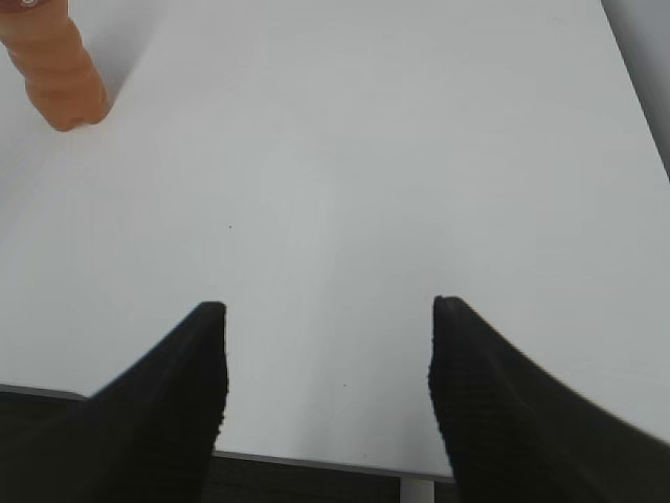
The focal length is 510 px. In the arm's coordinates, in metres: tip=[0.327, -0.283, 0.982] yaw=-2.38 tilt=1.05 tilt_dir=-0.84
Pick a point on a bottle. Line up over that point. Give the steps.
Bottle: pixel (58, 73)
Going straight down, the gripper lands at: (303, 495)
Offset right in the image ≈ -0.204 m
Offset up in the image ≈ 0.298 m
Image right, in the arm's axes = (cos(yaw), sin(yaw)) = (cos(-2.38), sin(-2.38)) = (-0.724, -0.690)
Image up, in the arm's axes = (-sin(yaw), cos(yaw)) = (0.690, -0.724)
Move = offset right × image right + offset up × image up = -0.204 × (-0.724, -0.690) + 0.298 × (0.690, -0.724) = (0.353, -0.075) m
Target = tip + move = (0.327, -0.283) + (0.353, -0.075) = (0.680, -0.358) m
Distance to move = √(0.353² + (-0.075)²) = 0.361 m
Lined up before moving (within 0.02 m)? 0.361 ≥ 0.02, so no
